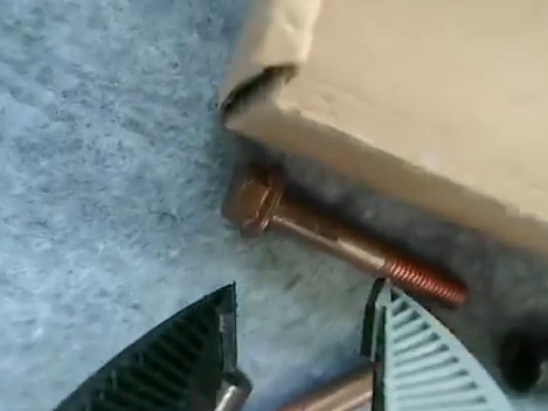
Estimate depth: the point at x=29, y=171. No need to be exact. 13 cm
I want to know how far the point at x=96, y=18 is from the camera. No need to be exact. 13 cm
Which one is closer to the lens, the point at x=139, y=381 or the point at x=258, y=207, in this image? the point at x=139, y=381
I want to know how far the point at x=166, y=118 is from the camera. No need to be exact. 13 cm
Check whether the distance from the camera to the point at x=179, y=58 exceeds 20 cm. no
